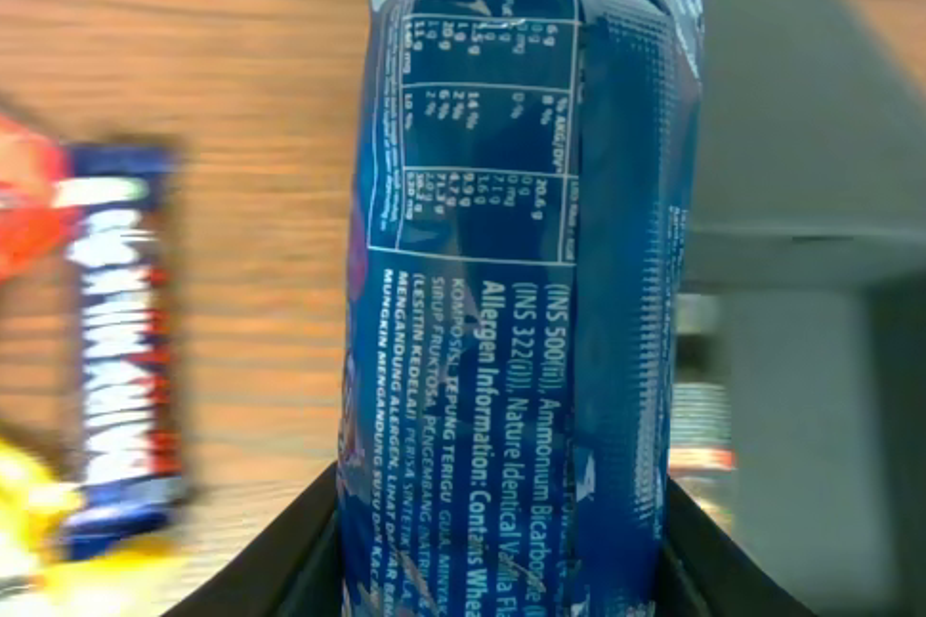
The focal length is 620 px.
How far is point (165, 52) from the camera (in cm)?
26.1
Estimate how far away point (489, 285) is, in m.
0.060
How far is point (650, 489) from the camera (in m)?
0.067
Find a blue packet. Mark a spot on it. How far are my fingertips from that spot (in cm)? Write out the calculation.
Where the fingertips would meet: at (485, 494), depth ≈ 9.5 cm
Blue packet: at (526, 256), depth ≈ 6.0 cm
Forward = object depth − fingertip depth = 6.0 − 9.5 = -3.5 cm
Right of the fingertips ≈ 0.4 cm
Down from the fingertips ≈ -3.5 cm
Total distance = √(forward² + right² + down²) = √((-3.5)² + 0.4² + (-3.5)²) = 5.0 cm
